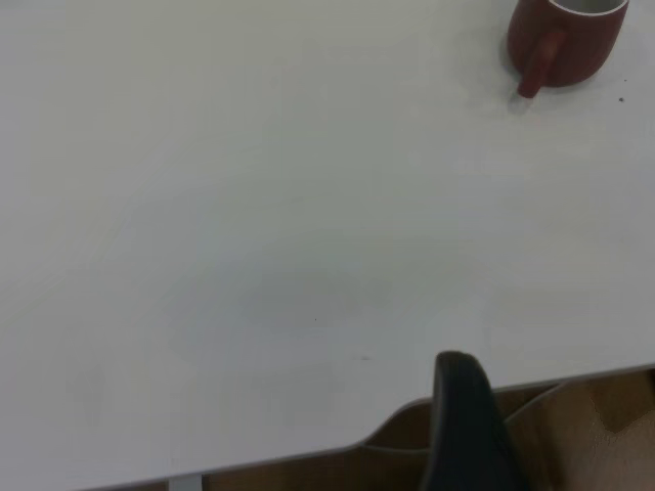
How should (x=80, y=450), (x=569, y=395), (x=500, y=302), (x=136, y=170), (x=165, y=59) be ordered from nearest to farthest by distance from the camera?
(x=80, y=450)
(x=500, y=302)
(x=136, y=170)
(x=165, y=59)
(x=569, y=395)

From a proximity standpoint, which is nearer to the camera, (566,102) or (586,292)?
(586,292)

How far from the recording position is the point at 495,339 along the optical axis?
47.5 centimetres

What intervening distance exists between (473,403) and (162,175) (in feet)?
1.56

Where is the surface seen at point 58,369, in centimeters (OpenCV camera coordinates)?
(-20.4, 8.7, 46.9)

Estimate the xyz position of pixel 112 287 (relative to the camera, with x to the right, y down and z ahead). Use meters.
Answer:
(-0.175, 0.028, 0.496)

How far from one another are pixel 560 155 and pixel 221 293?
0.31m

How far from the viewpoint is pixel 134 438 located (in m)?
0.45

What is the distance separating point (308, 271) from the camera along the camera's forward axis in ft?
1.64

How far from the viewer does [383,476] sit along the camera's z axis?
3.821ft

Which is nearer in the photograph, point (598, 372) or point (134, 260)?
point (598, 372)

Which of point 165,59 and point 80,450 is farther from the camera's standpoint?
point 165,59

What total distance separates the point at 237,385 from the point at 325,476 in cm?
77.4

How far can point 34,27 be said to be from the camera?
0.61 metres

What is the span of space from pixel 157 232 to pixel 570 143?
1.182ft

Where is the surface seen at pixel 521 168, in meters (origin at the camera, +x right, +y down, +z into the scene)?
(0.160, -0.073, 0.538)

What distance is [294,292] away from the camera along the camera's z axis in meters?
0.49

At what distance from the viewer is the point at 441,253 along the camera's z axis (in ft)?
1.66

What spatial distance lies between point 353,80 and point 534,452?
3.101ft

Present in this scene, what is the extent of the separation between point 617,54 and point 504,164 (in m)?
0.17

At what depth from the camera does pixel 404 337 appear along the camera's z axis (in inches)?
18.75

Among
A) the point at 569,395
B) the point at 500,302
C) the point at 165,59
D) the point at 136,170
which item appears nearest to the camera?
the point at 500,302

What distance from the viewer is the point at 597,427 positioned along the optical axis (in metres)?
1.26
